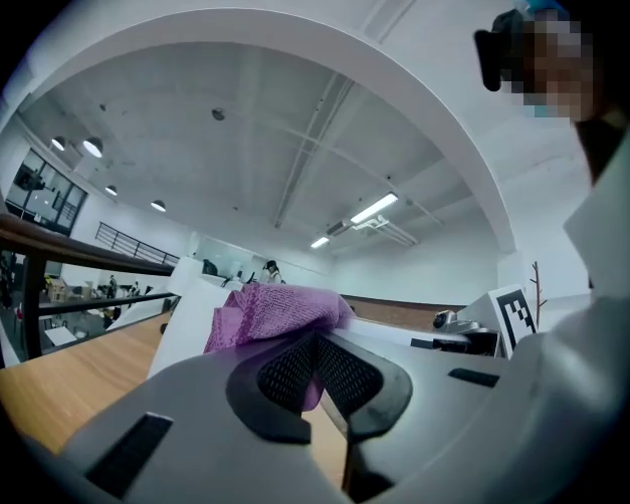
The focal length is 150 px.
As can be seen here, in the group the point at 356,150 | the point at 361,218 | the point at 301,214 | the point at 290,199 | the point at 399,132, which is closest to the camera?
the point at 399,132

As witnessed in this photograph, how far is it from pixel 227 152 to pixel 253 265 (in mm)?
4379

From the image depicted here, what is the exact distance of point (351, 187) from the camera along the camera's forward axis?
3.133 meters

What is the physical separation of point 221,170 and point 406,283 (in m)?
5.731

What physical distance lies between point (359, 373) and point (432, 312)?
355.9cm

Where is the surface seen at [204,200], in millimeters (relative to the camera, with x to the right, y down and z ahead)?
(-4361, -2060, 5044)

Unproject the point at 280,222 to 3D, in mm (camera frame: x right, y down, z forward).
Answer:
(-1282, -1117, 5553)

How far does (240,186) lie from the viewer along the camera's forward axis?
13.808 feet

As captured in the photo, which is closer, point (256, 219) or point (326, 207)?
point (326, 207)

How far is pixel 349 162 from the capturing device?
2.553m

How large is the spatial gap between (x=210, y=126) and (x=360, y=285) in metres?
5.838

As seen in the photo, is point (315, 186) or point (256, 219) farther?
point (256, 219)

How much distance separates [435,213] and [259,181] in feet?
14.217

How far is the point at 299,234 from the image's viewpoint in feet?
20.902

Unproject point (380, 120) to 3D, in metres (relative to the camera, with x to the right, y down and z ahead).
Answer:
(0.950, -1.907, 1.699)

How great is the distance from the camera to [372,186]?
2896mm

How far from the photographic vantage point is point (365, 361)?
7.1 cm

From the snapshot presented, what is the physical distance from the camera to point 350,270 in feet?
18.265

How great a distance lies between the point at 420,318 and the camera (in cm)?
270.4

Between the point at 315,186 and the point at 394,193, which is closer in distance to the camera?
the point at 394,193

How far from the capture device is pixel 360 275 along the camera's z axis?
16.254 feet

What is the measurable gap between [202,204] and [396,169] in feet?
21.298

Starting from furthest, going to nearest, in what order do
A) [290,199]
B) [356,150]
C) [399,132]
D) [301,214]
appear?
[301,214]
[290,199]
[356,150]
[399,132]
